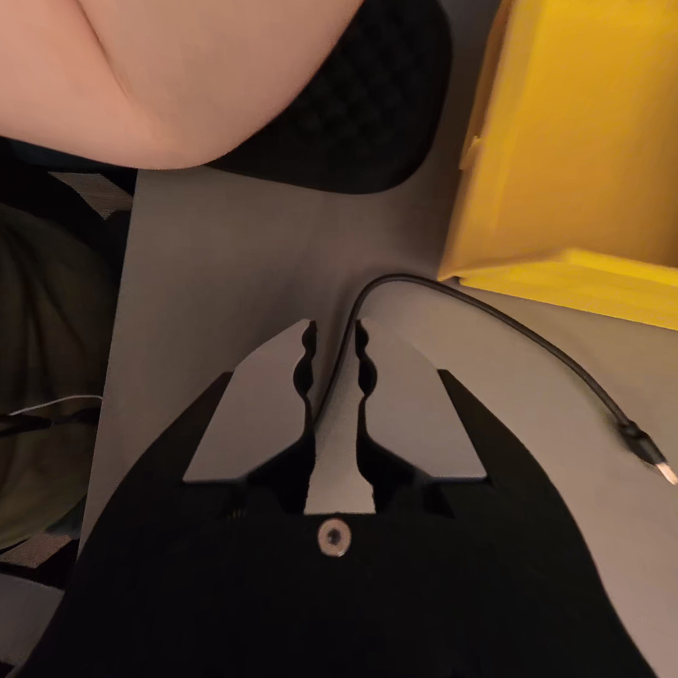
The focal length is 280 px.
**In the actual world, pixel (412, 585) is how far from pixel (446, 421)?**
approx. 4.1 cm

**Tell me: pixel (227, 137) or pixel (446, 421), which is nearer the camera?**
pixel (446, 421)

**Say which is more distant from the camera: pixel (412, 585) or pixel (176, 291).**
pixel (176, 291)

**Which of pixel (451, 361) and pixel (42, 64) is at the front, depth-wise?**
pixel (42, 64)

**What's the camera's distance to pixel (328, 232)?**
approx. 18.4 cm

